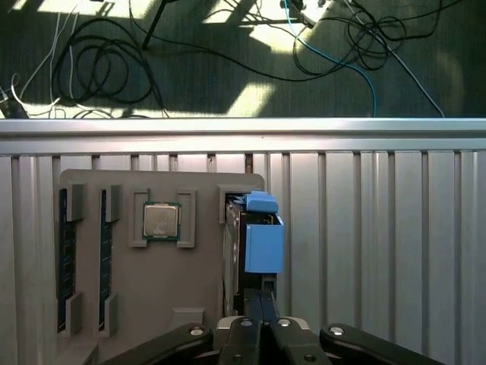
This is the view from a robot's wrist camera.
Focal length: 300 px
Can you estimate how wide the processor chip at (161, 216) actually is? (Unit: cm) Number only.
=> 3.5
Estimate depth: the processor chip at (161, 216). (Unit: cm) Number only.
=> 29.5
